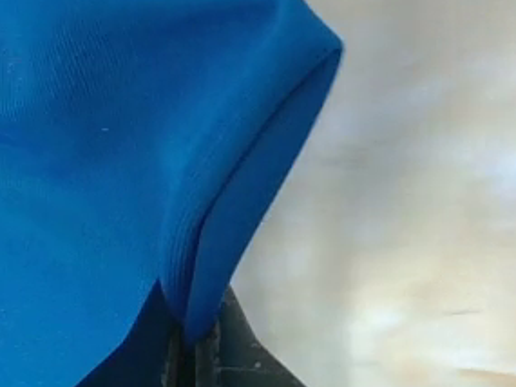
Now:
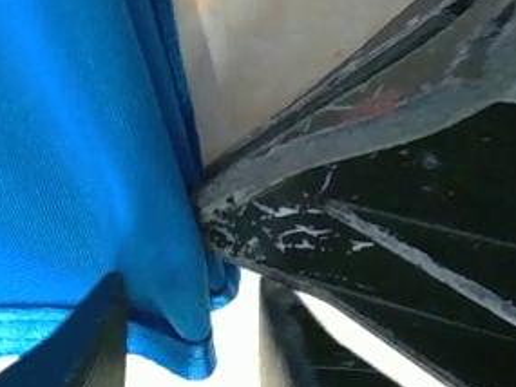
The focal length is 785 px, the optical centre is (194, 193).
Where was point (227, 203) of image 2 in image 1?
moved
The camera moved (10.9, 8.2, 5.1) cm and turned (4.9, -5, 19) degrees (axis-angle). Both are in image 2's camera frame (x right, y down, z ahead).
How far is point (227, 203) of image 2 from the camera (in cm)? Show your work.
In image 1: it moved, so can't triangulate
Depth by eye ≈ 12.5 cm
